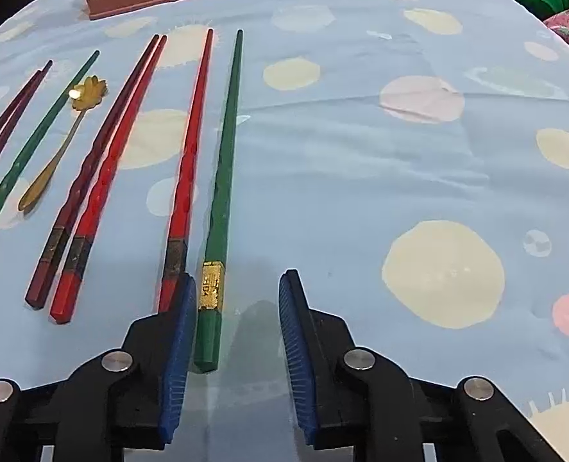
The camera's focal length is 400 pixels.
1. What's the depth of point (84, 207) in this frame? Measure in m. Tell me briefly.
Seen from the camera, point (84, 207) lies at a depth of 0.175m.
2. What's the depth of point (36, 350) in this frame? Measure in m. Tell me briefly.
Seen from the camera, point (36, 350) lies at a depth of 0.129m.
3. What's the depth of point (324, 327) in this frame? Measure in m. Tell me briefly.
Seen from the camera, point (324, 327) lies at a depth of 0.094m.
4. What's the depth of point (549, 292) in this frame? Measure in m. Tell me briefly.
Seen from the camera, point (549, 292) lies at a depth of 0.128m.
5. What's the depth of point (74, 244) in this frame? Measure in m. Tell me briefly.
Seen from the camera, point (74, 244) lies at a depth of 0.155m.
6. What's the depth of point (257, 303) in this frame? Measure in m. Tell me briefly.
Seen from the camera, point (257, 303) lies at a depth of 0.139m.
